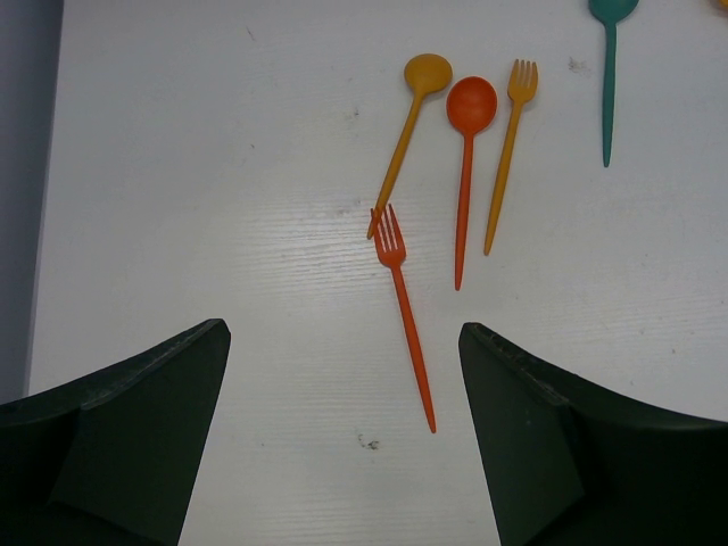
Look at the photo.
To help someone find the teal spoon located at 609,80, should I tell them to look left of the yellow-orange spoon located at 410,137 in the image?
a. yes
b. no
b
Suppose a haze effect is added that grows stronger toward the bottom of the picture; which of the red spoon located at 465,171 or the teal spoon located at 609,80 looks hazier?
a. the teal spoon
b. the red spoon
b
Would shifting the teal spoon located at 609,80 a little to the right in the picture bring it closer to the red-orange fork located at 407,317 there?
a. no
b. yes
a
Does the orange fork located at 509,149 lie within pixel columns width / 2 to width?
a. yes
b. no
a
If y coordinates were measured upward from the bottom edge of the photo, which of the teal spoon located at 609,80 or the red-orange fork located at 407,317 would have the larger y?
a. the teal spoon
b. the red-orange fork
a
